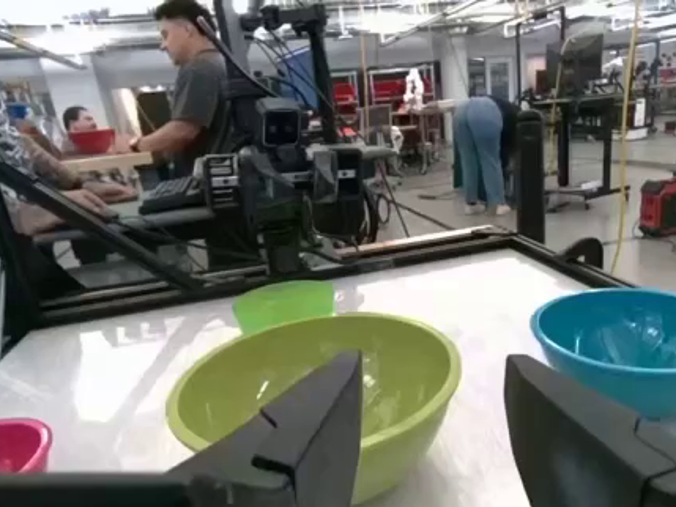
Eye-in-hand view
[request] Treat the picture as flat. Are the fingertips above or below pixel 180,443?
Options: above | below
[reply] above
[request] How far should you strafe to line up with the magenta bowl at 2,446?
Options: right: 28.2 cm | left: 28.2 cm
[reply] left: 28.2 cm
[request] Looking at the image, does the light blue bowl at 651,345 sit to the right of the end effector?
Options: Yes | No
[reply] Yes
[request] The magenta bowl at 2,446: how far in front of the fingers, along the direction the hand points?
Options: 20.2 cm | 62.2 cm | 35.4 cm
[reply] 20.2 cm
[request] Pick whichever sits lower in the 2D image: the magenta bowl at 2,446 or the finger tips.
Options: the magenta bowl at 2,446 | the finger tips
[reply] the magenta bowl at 2,446
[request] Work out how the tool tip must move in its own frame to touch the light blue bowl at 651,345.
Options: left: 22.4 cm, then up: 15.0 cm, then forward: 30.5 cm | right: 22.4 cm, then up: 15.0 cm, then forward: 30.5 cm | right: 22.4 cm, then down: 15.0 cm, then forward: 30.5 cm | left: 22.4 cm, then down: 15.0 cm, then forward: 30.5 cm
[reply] right: 22.4 cm, then down: 15.0 cm, then forward: 30.5 cm
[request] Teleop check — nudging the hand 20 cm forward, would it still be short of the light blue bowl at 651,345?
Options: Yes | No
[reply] Yes
